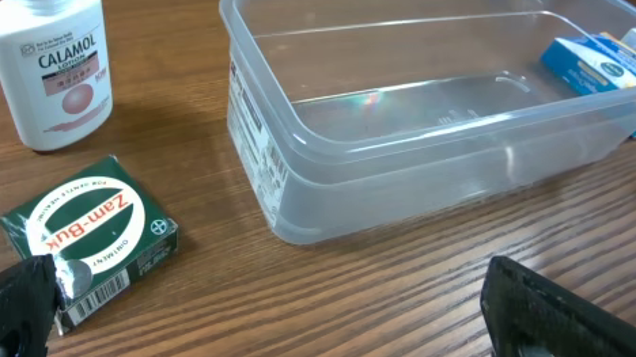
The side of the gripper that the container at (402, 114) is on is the right.
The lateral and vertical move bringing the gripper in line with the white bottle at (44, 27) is 4 inches left and 1 inch up.
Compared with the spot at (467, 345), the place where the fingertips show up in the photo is higher.
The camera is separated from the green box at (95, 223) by 9 inches.
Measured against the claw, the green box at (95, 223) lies left.
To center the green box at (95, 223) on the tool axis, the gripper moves 3 inches left and 3 inches down.
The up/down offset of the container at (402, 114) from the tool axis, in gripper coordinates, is 3 inches down.
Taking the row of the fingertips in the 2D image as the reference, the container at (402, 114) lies above it.
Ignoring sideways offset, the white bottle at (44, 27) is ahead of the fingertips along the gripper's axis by 6 inches.
